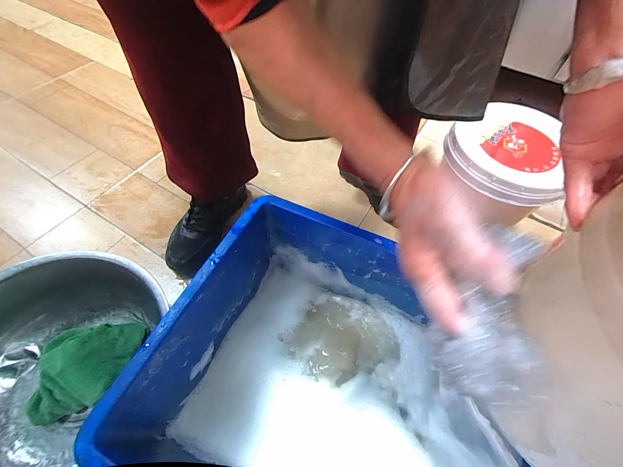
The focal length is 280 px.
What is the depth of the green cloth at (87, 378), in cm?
48.2
